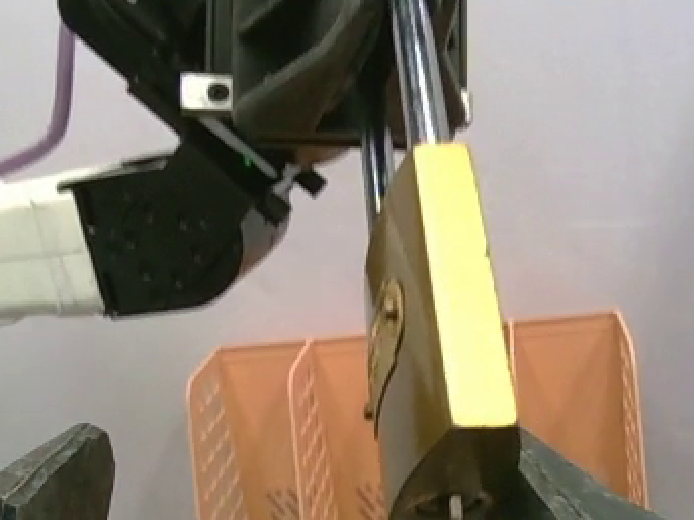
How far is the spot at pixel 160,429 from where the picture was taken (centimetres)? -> ~76.6 centimetres
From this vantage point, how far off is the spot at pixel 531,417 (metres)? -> ~0.684 metres
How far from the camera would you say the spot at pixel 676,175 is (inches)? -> ~28.1 inches
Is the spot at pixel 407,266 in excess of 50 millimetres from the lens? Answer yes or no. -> yes
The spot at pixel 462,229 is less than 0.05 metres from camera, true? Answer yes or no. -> no
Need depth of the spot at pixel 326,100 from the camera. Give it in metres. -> ~0.202 metres
